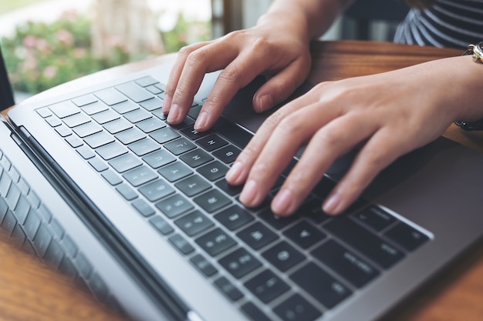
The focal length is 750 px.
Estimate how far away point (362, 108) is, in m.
0.38
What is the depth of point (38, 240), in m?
0.37
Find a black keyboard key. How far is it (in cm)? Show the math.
Pixel: (364, 241)
Edge pixels: (329, 222), (398, 260)
Apparent size = sqrt((398 - 329)^2 + (260 - 222)^2) = 79 px
True size ≈ 3.6 cm
Depth = focal length * true size / apparent size = 750 * 3.6 / 79 = 34.2 cm
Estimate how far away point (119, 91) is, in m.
0.49
